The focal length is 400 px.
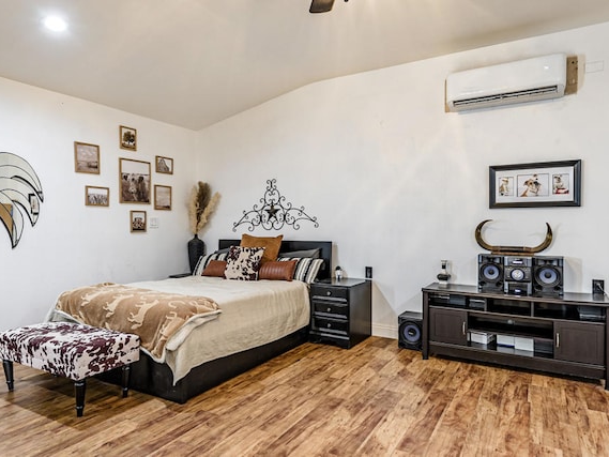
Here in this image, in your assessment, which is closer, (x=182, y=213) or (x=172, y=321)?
(x=172, y=321)

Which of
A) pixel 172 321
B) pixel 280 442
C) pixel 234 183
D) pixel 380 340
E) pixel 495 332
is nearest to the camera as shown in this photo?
pixel 280 442

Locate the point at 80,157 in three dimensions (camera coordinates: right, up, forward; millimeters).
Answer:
(-2361, 746, 4299)

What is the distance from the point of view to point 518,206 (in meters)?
3.63

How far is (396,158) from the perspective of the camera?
4.25 metres

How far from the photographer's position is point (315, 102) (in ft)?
15.6

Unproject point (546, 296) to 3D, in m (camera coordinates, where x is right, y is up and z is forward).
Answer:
(1.95, -0.55, 3.20)

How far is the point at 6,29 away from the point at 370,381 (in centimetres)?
383

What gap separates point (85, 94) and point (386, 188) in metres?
3.29

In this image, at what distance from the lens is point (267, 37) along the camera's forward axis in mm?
3652

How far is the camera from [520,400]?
273 cm

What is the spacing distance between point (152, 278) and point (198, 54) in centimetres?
275

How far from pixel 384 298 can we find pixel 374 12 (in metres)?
2.75

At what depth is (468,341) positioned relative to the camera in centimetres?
347

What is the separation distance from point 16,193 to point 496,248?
447cm

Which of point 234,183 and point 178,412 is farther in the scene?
point 234,183

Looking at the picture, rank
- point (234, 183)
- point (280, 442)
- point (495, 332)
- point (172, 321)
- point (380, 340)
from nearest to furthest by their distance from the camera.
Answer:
point (280, 442)
point (172, 321)
point (495, 332)
point (380, 340)
point (234, 183)

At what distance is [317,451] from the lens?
2155 millimetres

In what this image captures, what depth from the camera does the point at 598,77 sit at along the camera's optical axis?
334cm

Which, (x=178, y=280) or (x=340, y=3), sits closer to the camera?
(x=340, y=3)

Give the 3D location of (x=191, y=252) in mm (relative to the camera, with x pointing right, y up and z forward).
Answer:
(-1527, -317, 5454)

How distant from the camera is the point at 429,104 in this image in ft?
13.3

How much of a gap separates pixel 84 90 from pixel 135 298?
2.36m
